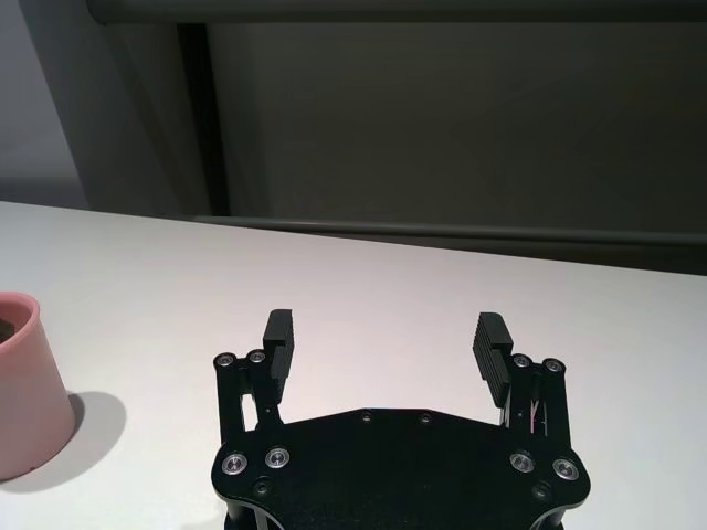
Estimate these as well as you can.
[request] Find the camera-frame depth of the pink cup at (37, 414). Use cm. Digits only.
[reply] 23.1
